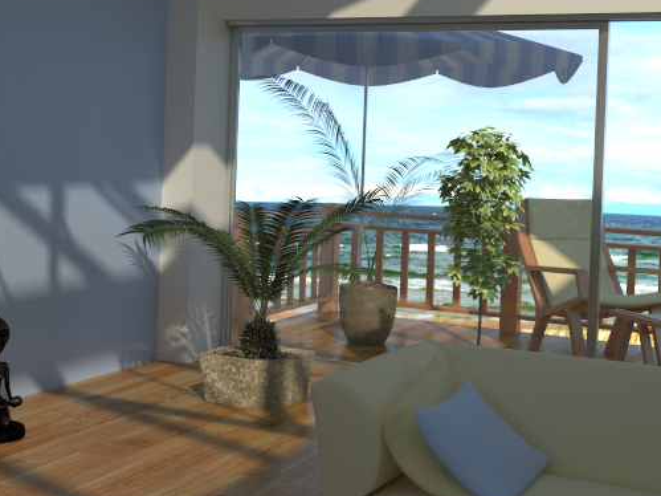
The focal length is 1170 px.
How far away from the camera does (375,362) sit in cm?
364

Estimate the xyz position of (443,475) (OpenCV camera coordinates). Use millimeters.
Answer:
(304, 619, 3324)

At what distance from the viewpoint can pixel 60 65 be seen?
5.78 m

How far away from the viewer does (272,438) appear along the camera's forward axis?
5248 mm

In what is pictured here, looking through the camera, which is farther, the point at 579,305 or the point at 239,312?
the point at 239,312

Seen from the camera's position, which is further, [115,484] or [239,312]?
[239,312]

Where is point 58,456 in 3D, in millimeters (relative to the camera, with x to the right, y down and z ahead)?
(-1101, 844, 4767)

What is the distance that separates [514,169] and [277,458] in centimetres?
187

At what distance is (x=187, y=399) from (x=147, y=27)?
2100mm

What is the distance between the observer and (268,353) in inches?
231

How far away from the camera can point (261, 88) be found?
22.7ft

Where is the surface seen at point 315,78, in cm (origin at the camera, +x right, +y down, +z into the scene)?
(-8, -98, 677)

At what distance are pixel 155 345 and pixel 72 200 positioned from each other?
122 centimetres

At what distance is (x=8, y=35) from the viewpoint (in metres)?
5.40

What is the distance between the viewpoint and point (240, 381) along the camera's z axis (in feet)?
18.9

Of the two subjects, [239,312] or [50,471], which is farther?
[239,312]

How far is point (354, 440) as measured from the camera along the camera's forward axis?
3346 mm

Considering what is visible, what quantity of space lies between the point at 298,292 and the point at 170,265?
0.77m

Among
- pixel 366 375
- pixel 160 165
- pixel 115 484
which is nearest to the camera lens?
pixel 366 375

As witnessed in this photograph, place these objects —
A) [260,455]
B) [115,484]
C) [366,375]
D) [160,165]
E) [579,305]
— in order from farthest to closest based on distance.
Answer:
[160,165] > [579,305] > [260,455] > [115,484] > [366,375]

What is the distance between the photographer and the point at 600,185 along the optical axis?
242 inches

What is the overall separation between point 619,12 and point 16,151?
10.0 ft

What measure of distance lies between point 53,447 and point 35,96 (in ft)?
5.76
